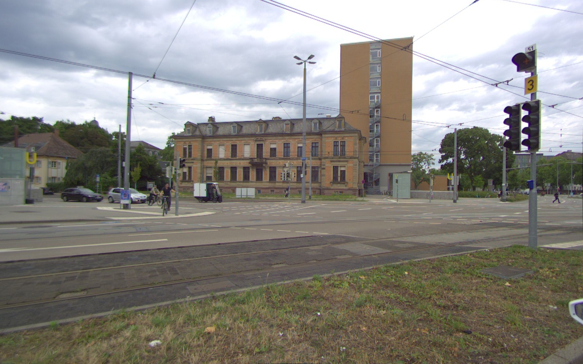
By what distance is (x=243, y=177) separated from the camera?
5656 centimetres

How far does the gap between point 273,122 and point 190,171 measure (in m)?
18.5

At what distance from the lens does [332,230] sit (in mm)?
9978

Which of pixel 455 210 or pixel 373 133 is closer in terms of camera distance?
pixel 455 210

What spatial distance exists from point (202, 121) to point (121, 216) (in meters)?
49.8

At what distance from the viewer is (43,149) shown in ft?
199

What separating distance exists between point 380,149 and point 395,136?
15.7 ft

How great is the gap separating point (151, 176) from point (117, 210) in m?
54.1

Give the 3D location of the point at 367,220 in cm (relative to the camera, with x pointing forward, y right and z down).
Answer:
(1355, 335, 160)

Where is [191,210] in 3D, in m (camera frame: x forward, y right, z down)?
(18.53, -6.32, 1.59)

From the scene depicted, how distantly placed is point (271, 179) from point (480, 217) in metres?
41.2

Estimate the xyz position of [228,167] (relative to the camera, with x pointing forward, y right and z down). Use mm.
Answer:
(56966, -12382, -3115)

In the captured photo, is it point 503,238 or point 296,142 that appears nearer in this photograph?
point 503,238

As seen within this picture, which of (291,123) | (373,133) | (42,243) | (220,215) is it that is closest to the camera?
(42,243)

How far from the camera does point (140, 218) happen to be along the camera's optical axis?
1411 cm

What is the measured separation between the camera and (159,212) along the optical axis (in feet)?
55.4

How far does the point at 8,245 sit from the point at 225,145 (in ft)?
167

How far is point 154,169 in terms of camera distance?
66.1m

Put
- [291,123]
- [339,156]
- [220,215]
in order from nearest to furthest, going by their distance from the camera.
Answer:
[220,215] < [339,156] < [291,123]

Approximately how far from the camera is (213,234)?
9261 millimetres

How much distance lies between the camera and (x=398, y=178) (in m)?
51.2

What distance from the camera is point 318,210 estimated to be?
19152mm

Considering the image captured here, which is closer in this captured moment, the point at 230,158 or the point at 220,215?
the point at 220,215
